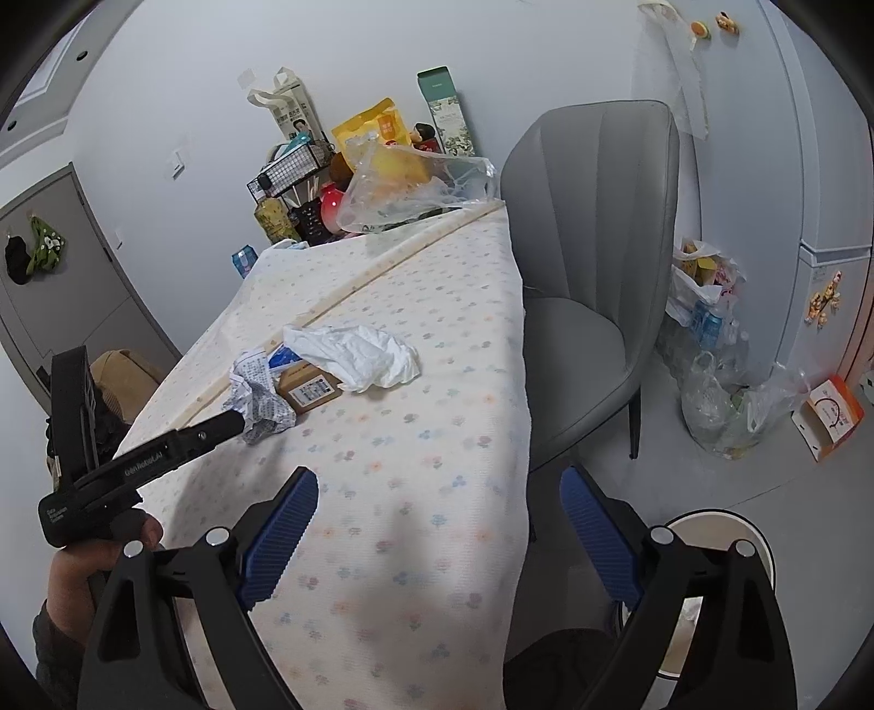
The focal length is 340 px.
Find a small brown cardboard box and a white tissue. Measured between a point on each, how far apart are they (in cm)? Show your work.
Small brown cardboard box: at (305, 385), depth ≈ 24.8 cm
White tissue: at (362, 356), depth ≈ 23.1 cm
Gap in the image plane ≈ 5.5 cm
Depth gap = 24.8 − 23.1 = 1.7 cm
Straight-line distance = √(gap in the image plane² + depth gap²) = √(5.5² + 1.7²) = 5.8 cm
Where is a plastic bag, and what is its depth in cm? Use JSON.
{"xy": [399, 183], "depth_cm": 48.1}
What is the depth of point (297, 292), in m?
0.532
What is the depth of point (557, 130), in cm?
55.4
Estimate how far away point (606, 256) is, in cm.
58.1
